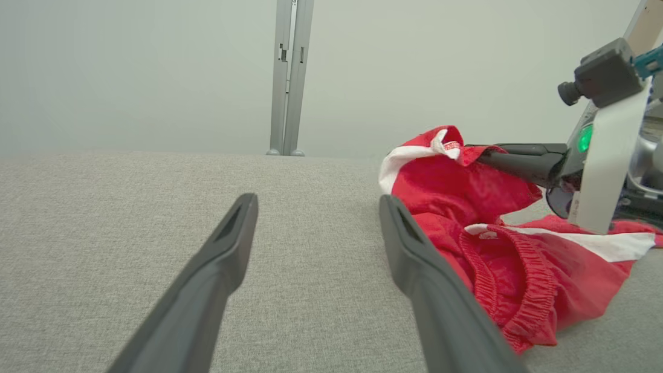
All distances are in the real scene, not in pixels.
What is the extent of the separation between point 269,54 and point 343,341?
63.9 cm

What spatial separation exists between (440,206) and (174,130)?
66.1cm

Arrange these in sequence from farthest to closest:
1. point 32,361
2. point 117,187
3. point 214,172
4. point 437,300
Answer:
point 214,172 > point 117,187 > point 32,361 > point 437,300

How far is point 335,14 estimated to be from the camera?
666mm

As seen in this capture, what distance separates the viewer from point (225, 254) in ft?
0.25

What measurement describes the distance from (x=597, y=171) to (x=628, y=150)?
0.02 meters

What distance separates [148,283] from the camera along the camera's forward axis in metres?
0.22

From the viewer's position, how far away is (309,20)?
2.157 ft

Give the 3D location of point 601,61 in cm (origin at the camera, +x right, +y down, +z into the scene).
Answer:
(18.0, -8.3, 20.0)

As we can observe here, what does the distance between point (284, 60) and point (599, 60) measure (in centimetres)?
60.3

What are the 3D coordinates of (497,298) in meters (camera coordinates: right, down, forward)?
(0.121, 0.082, 0.220)

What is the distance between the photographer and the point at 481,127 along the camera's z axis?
36.49 inches

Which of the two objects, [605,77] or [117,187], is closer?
[605,77]

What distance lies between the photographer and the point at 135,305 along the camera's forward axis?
0.20 meters

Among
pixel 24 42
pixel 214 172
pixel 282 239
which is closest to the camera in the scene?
pixel 282 239

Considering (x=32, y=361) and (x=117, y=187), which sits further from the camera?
(x=117, y=187)

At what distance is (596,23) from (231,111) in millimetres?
1039

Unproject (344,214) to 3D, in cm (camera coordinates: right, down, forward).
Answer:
(1.5, 3.2, 33.6)

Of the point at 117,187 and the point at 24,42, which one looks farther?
the point at 24,42

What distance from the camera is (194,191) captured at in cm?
33.4

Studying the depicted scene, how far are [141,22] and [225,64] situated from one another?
0.18 metres

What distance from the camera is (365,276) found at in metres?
0.26

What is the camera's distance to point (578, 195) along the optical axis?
21.9 centimetres
